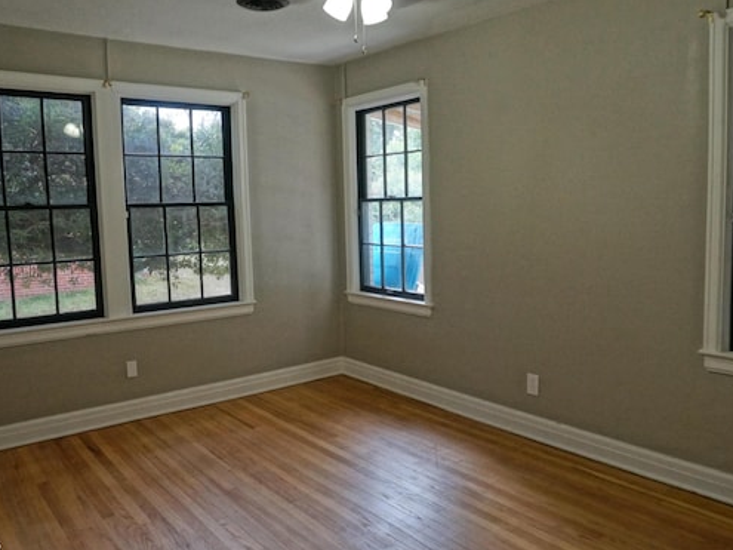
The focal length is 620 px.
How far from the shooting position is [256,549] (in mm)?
2744

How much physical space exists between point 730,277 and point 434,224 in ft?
6.49

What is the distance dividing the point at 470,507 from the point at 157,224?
2.93 meters

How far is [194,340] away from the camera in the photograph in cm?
471

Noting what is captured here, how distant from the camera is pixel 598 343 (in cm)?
348

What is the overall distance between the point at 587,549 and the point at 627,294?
1.34 m

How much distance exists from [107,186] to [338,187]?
6.22 feet

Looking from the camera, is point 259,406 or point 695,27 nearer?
point 695,27

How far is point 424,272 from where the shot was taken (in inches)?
181

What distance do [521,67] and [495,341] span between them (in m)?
1.74

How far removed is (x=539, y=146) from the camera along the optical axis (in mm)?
3683

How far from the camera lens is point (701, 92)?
2.93 metres

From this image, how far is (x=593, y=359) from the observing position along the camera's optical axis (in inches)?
139

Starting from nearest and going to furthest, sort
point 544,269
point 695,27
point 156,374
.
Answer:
point 695,27, point 544,269, point 156,374

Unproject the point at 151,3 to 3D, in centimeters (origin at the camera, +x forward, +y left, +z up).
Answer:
(349, 122, 154)

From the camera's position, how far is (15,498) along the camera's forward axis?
327 cm

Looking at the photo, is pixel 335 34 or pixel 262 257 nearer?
pixel 335 34

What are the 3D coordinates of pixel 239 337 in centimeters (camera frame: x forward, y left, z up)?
(492, 101, -49)

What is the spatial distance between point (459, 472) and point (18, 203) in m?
3.19

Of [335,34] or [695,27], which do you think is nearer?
[695,27]

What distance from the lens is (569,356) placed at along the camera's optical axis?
3647 millimetres

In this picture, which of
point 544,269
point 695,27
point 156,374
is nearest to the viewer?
point 695,27

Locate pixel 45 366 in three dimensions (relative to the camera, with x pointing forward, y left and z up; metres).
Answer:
(4.10, 2.11, -0.60)
